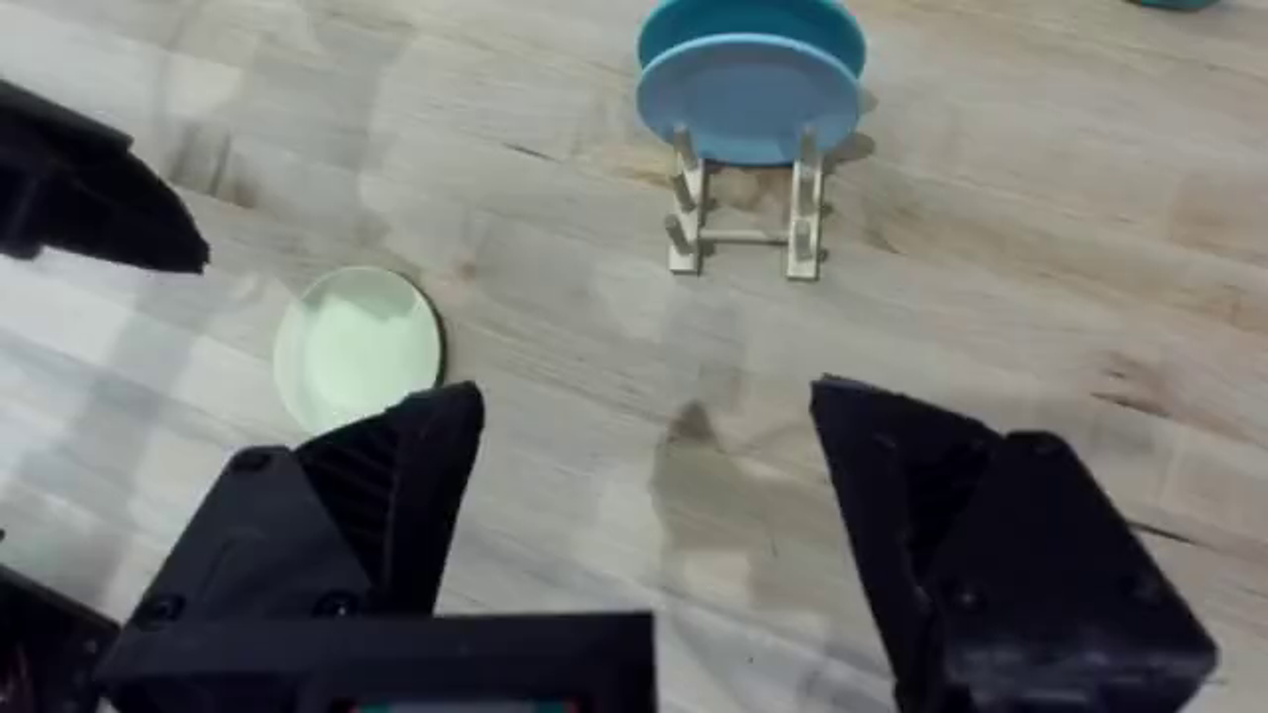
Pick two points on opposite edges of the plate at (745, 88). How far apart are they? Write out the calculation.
True size ≈ 10.8 cm
Edges: (636, 100), (858, 100)
Size in pixels = 858 - 636 = 222 px
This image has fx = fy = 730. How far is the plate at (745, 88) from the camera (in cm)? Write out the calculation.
Distance = focal length * true size / size in pixels = 730 * 10.8 / 222 = 35.5 cm
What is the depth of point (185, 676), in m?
0.10
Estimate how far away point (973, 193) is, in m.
0.41
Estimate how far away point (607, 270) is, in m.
0.44
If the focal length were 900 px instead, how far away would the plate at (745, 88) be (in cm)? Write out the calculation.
Distance = focal length * true size / size in pixels = 900 * 10.8 / 222 = 43.8 cm
